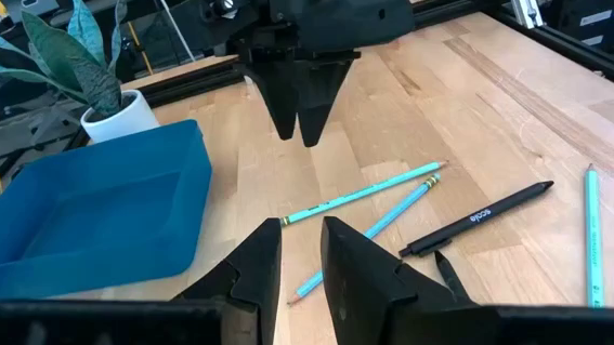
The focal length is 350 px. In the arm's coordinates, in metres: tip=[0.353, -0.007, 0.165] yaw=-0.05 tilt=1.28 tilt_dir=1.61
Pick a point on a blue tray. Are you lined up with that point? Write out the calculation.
Blue tray: at (83, 223)
Where the gripper would land if lowered straight down: below the picture
Gap right in the picture: about -0.308 m
Gap up in the picture: about 0.239 m
Picture right, in the arm's axes = (cos(yaw), sin(yaw)) = (cos(-0.05), sin(-0.05)) = (0.999, -0.050)
Picture up, in the arm's axes = (-sin(yaw), cos(yaw)) = (0.050, 0.999)
Move = gap right * picture right + gap up * picture up = -0.308 * (0.999, -0.050) + 0.239 * (0.050, 0.999) = (-0.296, 0.254) m
New position = tip + move = (0.353, -0.007) + (-0.296, 0.254) = (0.057, 0.247) m
Distance to move = sqrt((-0.296)^2 + 0.254^2) = 0.390 m
Lined up (within 0.02 m)? 0.390 >= 0.02, so no
